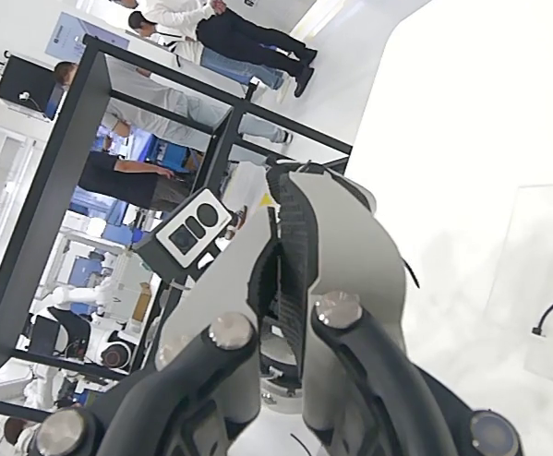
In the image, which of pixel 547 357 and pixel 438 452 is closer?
pixel 438 452

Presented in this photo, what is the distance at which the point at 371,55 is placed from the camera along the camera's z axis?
2.874m

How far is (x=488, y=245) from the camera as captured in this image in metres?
0.384

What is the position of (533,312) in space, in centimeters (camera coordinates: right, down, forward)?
(18.8, 6.2, 32.3)

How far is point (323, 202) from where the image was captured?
0.386 ft

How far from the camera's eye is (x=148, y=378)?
9.0 centimetres

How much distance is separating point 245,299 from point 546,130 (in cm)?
34.8

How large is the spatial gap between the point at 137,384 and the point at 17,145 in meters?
8.317

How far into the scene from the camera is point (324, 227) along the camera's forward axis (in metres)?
0.111

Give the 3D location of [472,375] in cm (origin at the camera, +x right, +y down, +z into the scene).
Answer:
(15.8, 11.8, 36.8)

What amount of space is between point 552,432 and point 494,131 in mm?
259

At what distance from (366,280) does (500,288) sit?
30.4cm

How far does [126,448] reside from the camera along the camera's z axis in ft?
0.252

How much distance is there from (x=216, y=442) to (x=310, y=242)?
0.156 feet

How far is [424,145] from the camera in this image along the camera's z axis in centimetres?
52.5

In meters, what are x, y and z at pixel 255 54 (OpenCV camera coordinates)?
(-0.206, -1.640, 3.990)

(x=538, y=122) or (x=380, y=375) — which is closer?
(x=380, y=375)

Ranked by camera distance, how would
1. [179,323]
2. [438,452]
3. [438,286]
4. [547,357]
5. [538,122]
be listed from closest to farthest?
[438,452], [179,323], [547,357], [538,122], [438,286]

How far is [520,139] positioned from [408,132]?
211mm

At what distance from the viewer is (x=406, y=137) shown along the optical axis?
57.5cm

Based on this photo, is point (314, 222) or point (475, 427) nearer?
point (475, 427)

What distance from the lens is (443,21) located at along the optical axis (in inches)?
21.71

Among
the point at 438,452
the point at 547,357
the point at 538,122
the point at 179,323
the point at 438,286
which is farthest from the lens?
the point at 438,286
